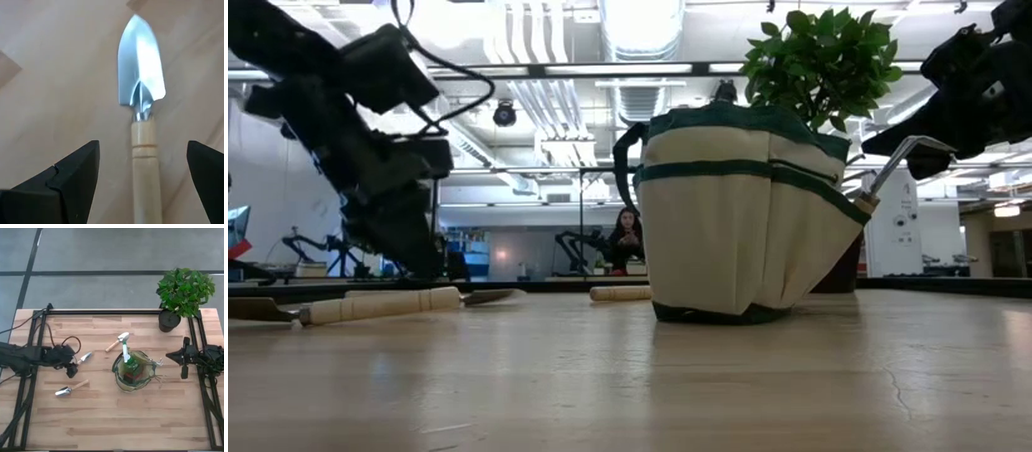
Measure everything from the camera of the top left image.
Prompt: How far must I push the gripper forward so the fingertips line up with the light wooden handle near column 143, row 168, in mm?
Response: Only counting the approach direction, the light wooden handle near column 143, row 168 is forward of the fingertip plane by 13 mm.

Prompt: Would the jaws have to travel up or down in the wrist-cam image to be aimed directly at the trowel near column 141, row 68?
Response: In the gripper's camera frame, the direction toward the trowel near column 141, row 68 is up.

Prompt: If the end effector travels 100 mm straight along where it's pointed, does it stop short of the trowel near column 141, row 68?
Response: no

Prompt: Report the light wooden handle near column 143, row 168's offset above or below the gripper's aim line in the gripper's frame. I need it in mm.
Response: To bring the jaws onto the light wooden handle near column 143, row 168 vertically in the wrist view, the gripper should travel 21 mm down.

